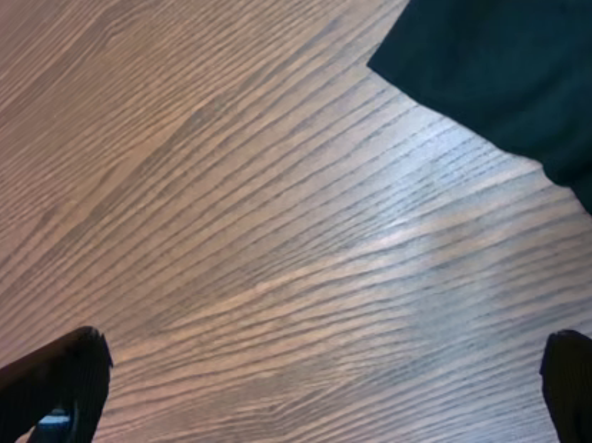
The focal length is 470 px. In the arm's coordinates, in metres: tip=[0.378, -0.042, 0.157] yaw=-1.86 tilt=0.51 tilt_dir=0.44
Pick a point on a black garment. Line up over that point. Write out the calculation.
Black garment: pixel (588, 40)
Where the gripper would land: (433, 234)
Gap right in the image ≈ 0.069 m
Gap up in the image ≈ 0.095 m
Image right, in the arm's axes = (cos(yaw), sin(yaw)) = (cos(-1.86), sin(-1.86)) = (-0.285, -0.958)
Image up, in the arm's axes = (-sin(yaw), cos(yaw)) = (0.958, -0.285)
Move = gap right × image right + gap up × image up = 0.069 × (-0.285, -0.958) + 0.095 × (0.958, -0.285) = (0.071, -0.093) m
Target = tip + move = (0.378, -0.042) + (0.071, -0.093) = (0.449, -0.135) m
Distance to move = √(0.071² + (-0.093)²) = 0.117 m
Lined up already (within 0.02 m)? 0.117 ≥ 0.02, so no
